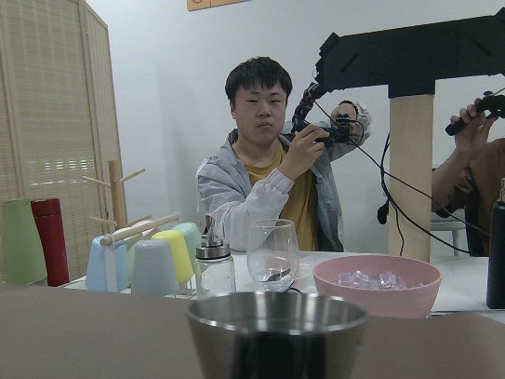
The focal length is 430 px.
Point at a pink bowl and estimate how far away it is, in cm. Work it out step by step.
Position in the image: (412, 302)
Edge pixels: (315, 280), (437, 289)
Size in the image = √((437 − 315)² + (289 − 280)²) = 122 px
True size ≈ 17.3 cm
Depth = focal length × true size ÷ size in the image = 430 × 17.3 ÷ 122 = 61.0 cm
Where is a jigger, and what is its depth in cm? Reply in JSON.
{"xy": [277, 351], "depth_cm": 17.0}
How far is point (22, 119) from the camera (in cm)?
154.5
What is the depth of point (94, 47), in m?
1.924
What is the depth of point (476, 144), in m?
1.099
